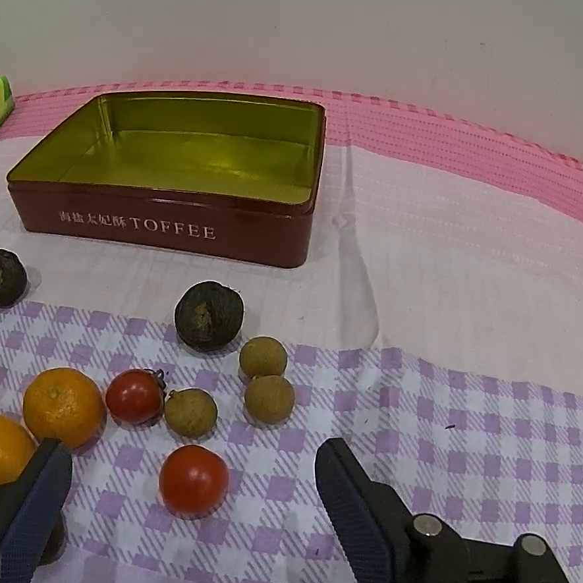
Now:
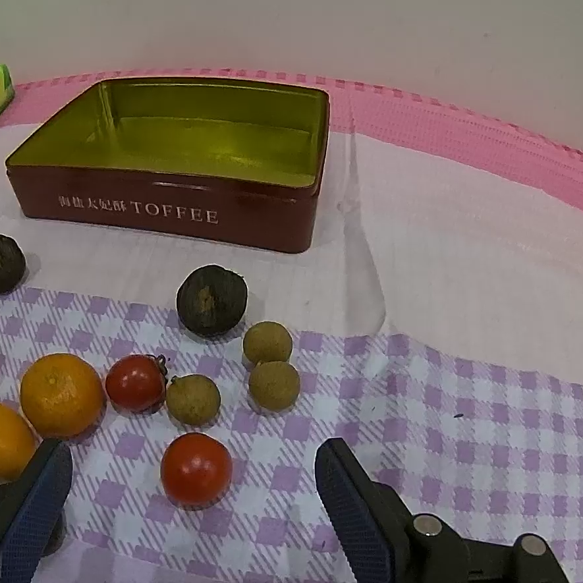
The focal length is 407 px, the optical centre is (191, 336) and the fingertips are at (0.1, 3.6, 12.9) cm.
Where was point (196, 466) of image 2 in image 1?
[193, 477]
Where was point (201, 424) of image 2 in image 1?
[199, 436]
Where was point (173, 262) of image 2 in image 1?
[171, 277]
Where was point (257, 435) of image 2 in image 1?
[253, 447]
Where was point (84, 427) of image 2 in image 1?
[85, 440]
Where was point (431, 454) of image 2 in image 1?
[422, 465]
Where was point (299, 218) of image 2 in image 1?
[295, 234]
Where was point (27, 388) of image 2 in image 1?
[30, 402]
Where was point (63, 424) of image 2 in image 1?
[64, 437]
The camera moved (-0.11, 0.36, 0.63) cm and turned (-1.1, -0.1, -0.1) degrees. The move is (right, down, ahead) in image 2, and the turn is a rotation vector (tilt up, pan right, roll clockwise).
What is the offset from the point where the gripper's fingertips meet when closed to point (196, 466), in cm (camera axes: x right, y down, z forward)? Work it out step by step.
Same point in image 1: (193, 477)
Lens distortion: small
Without the rotation = (193, 477) rotated by (1.1, 0.1, 0.1) degrees = (193, 468)
Parallax in x = 193 − 196 = -3 px, too small to triangulate
Depth ≈ 16.5 cm
Right of the camera ≈ 0.2 cm
Down from the camera ≈ 5.5 cm
From the fingertips = (right, down, depth) − fingertips = (0.2, 5.5, 16.5) − (0.1, 3.6, 12.9) = (0.1, 1.9, 3.6) cm
Is that point where the fingertips would close? no
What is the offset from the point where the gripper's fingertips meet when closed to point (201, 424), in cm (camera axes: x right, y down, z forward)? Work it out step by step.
Same point in image 1: (199, 436)
Lens distortion: small
Without the rotation = (199, 436) rotated by (1.1, 0.1, 0.1) degrees = (200, 428)
Parallax in y = 428 − 424 = 4 px, too small to triangulate
Depth ≈ 19.3 cm
Right of the camera = (x − centre x) × depth / focal length = (201 − 191) × 19.3 / 407 = 0.5 cm
Down from the camera = (y − centre y) × depth / focal length = (424 − 336) × 19.3 / 407 = 4.2 cm
From the fingertips = (right, down, depth) − fingertips = (0.5, 4.2, 19.3) − (0.1, 3.6, 12.9) = (0.4, 0.6, 6.4) cm
Is that point where the fingertips would close? no
